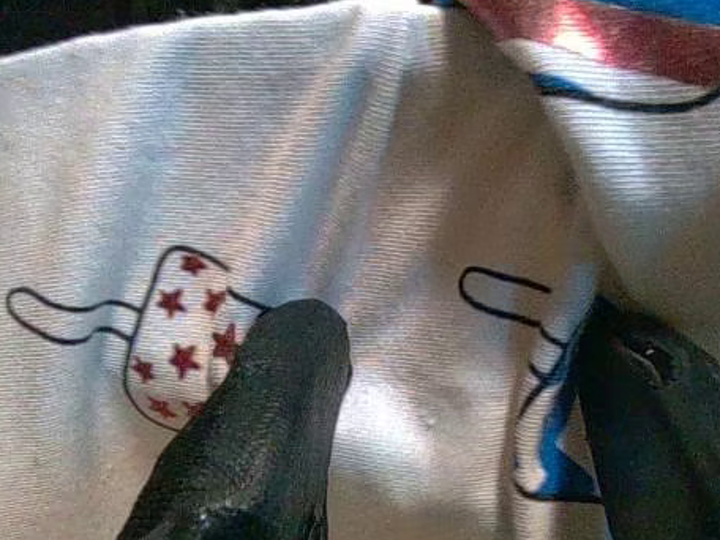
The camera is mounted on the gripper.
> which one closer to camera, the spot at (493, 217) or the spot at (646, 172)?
the spot at (646, 172)
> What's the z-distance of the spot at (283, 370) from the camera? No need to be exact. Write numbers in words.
eight centimetres
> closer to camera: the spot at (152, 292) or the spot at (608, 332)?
the spot at (608, 332)
